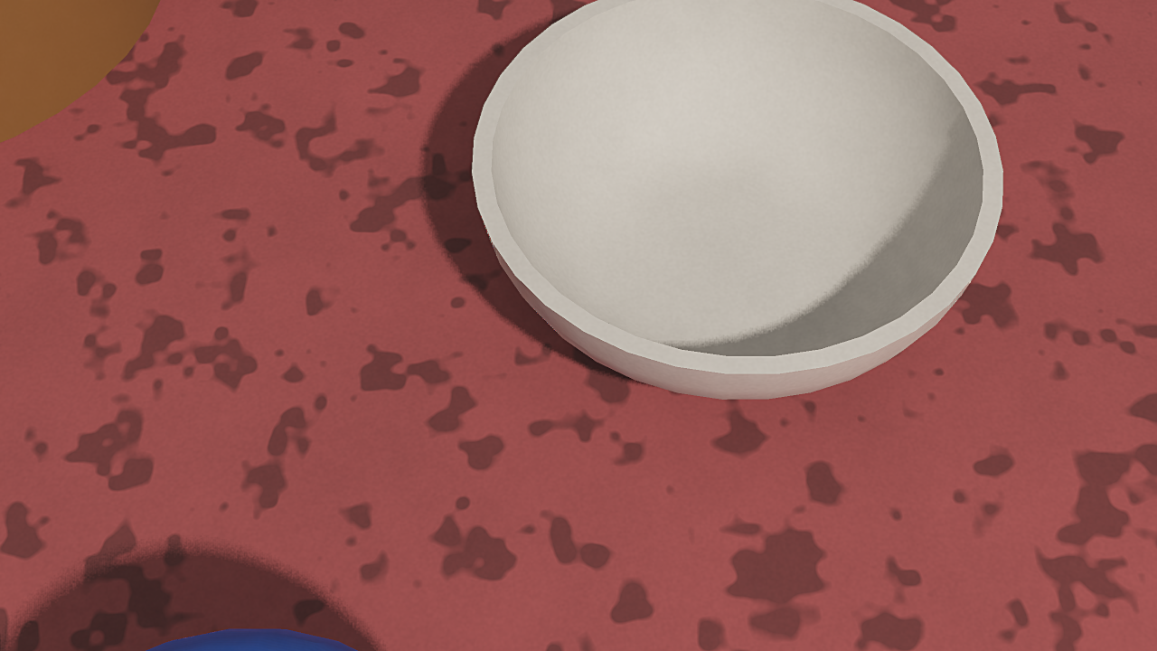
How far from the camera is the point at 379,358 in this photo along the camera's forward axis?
0.793 feet

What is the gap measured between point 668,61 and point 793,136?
0.084ft

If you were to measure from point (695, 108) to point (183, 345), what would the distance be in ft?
0.32

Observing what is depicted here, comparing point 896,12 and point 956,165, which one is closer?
point 956,165

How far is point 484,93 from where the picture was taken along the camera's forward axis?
27.6 centimetres

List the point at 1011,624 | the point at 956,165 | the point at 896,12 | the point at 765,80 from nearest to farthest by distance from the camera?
the point at 1011,624 → the point at 956,165 → the point at 765,80 → the point at 896,12

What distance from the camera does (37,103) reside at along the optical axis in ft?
0.88

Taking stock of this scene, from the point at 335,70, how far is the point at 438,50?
0.066 feet

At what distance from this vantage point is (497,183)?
0.759 feet

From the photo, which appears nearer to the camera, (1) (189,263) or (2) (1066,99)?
(1) (189,263)

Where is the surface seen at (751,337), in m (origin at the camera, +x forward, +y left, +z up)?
(0.238, -0.028, -0.002)

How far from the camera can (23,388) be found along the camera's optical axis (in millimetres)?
239

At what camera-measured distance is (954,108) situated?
23.6 cm

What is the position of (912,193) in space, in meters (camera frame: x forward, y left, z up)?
(0.245, -0.056, 0.022)

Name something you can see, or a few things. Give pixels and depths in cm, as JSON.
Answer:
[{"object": "bowl", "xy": [737, 189], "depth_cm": 25.7}]

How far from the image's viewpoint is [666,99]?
26.0cm

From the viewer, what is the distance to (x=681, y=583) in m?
0.22

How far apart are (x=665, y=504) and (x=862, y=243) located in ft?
0.19
